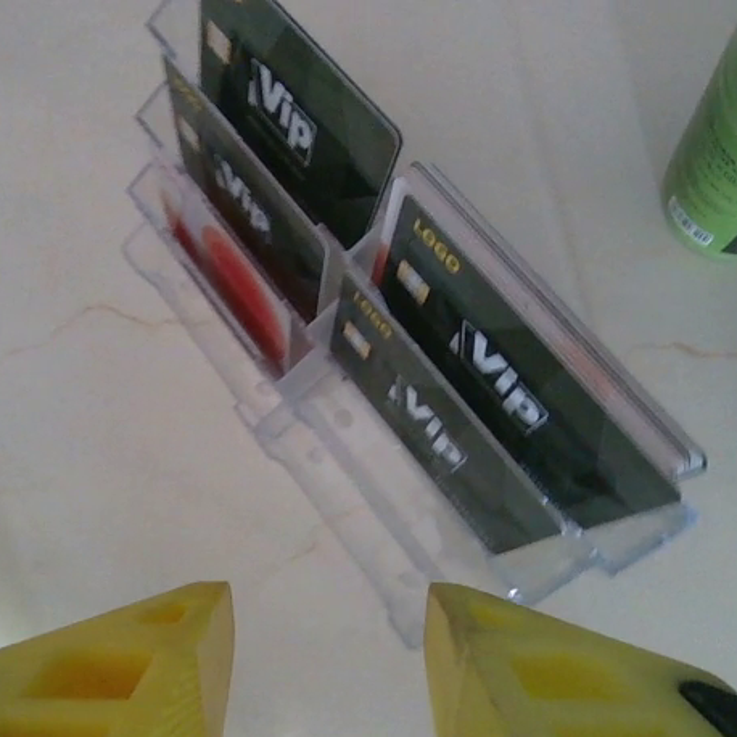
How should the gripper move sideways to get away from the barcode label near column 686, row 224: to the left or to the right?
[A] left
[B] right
[A]
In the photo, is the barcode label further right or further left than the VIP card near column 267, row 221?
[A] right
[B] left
[A]
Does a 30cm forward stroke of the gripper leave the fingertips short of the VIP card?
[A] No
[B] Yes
[A]
